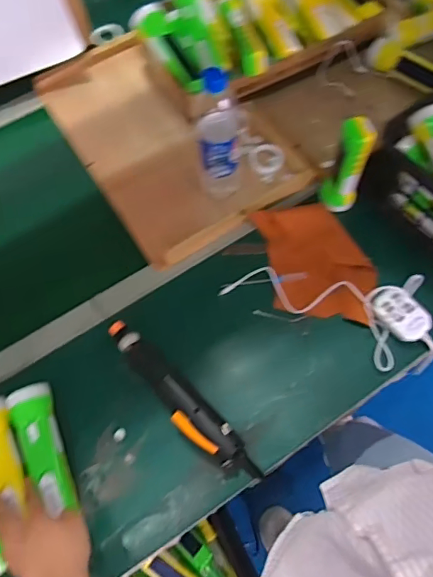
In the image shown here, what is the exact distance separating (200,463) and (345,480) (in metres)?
0.205

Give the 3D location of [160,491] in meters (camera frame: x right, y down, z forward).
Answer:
(-0.071, 0.257, 0.620)

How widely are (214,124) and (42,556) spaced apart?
550 mm

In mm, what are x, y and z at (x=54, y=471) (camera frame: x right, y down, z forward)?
(-199, 224, 597)

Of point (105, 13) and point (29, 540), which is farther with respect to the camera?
point (105, 13)

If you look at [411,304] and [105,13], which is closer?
[411,304]

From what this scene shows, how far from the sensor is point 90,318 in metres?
0.689

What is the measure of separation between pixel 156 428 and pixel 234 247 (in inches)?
11.41

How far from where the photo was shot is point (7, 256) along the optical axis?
0.866m

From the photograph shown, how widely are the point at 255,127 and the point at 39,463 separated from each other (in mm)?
625

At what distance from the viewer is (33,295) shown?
0.861 m

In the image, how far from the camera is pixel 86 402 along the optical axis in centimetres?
65.1

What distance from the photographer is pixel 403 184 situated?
697 mm

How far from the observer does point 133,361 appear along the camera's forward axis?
0.660m

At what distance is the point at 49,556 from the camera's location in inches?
19.92

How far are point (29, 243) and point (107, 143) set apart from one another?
24.1cm

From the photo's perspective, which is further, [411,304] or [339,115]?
[339,115]

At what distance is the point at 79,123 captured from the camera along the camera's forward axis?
836mm

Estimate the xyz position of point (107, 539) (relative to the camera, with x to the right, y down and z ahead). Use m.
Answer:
(-0.134, 0.306, 0.601)

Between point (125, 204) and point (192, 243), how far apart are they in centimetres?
14.0

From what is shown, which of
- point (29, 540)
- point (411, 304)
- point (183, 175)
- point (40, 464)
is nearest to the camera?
point (29, 540)

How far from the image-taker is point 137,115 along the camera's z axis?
0.847 m

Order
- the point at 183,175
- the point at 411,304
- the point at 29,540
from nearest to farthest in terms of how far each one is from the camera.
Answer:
the point at 29,540, the point at 411,304, the point at 183,175
